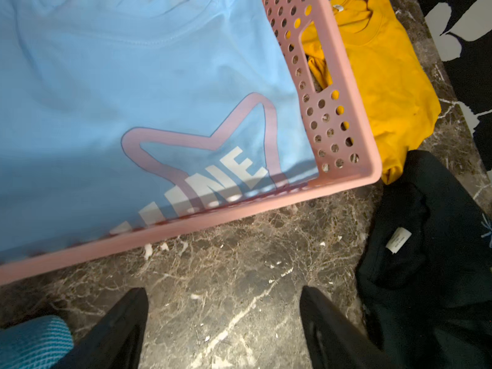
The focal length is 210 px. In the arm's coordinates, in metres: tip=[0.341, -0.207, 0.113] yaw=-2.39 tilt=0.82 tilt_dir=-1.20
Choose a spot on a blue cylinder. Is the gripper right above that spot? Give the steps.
Blue cylinder: at (22, 341)
Where the gripper would land: (183, 271)
Error right in the picture ~ -0.092 m
Error up in the picture ~ -0.025 m
Picture right, in the arm's axes = (cos(yaw), sin(yaw)) = (cos(-2.39), sin(-2.39)) = (-0.731, -0.683)
Picture up, in the arm's axes = (-sin(yaw), cos(yaw)) = (0.683, -0.731)
Move = error right * picture right + error up * picture up = -0.092 * (-0.731, -0.683) + (-0.025) * (0.683, -0.731) = (0.050, 0.081) m
Goal = tip + move = (0.341, -0.207) + (0.050, 0.081) = (0.391, -0.126) m
Distance to move = sqrt(0.050**2 + 0.081**2) = 0.095 m
Lined up (within 0.02 m)? 0.095 >= 0.02, so no
